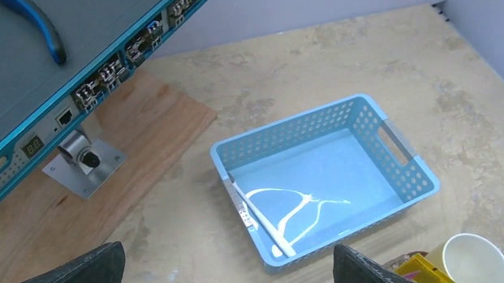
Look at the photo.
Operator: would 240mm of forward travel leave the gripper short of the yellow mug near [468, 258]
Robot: No.
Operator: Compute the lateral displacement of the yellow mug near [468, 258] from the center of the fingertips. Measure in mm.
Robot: 292 to the right
